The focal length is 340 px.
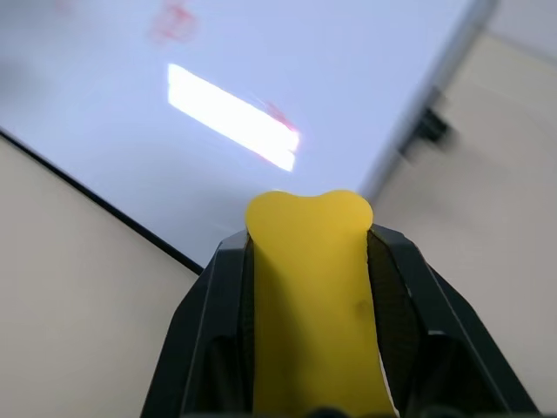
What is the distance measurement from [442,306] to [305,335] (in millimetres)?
33

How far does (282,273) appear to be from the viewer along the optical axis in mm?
88

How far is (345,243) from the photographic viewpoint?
0.09 metres

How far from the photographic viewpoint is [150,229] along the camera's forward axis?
6.79 inches

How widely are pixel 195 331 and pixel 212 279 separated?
0.01 m

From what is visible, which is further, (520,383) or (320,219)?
(320,219)

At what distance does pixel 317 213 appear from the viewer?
0.09 m

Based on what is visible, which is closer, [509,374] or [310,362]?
[509,374]

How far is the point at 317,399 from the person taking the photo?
7.7cm

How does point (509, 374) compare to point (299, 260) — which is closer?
point (509, 374)

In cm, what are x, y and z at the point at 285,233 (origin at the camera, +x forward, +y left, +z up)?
(9.2, -0.3, -0.7)

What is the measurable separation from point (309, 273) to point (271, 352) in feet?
0.07

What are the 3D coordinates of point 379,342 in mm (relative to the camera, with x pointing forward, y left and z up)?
(81, -25, -32)

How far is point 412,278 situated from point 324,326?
2.6cm

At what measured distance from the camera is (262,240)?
0.09m

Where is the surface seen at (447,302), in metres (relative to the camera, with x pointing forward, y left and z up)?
(0.066, -0.034, -0.018)

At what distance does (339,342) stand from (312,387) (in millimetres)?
12

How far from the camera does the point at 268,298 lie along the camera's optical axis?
0.09 metres

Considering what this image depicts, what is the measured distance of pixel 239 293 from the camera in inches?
2.63

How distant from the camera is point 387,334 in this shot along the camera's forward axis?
7.6 centimetres
